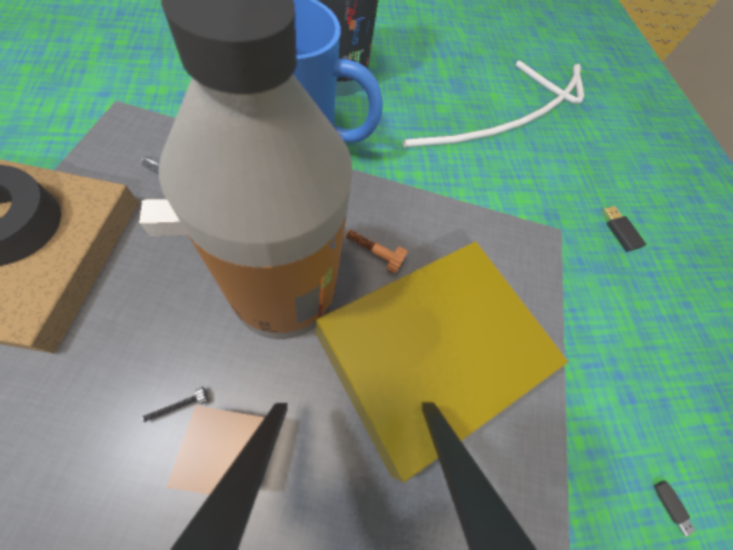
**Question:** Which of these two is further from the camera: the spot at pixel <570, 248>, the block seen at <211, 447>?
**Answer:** The spot at pixel <570, 248> is further away.

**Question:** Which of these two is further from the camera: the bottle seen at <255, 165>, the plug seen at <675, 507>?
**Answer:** The plug is further away.

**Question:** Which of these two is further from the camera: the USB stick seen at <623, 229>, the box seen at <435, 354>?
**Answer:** The USB stick is further away.

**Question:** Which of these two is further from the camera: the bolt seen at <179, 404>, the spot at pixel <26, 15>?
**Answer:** The spot at pixel <26, 15> is further away.

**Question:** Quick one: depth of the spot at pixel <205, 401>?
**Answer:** Roughly 19.5 cm from the viewpoint.

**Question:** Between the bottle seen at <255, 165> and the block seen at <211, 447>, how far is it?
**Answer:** Roughly 13.5 cm.

